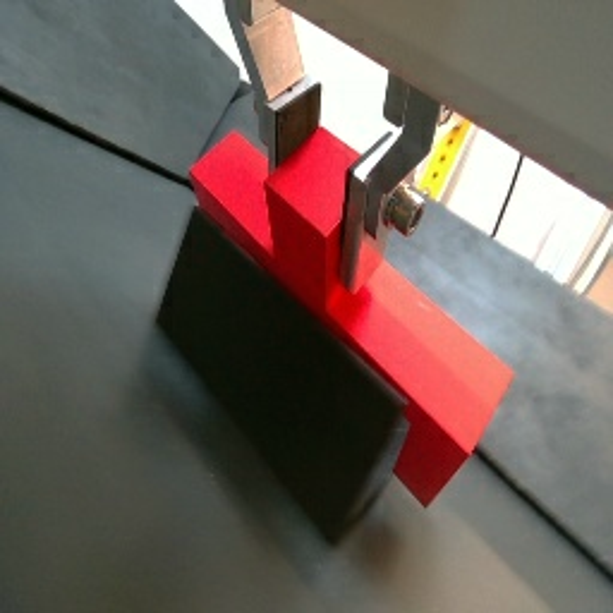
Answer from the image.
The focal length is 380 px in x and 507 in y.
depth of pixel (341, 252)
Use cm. roughly 13.6 cm
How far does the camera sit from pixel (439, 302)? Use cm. roughly 39.7 cm
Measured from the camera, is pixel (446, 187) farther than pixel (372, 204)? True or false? true
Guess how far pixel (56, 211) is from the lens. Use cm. roughly 22.2 cm
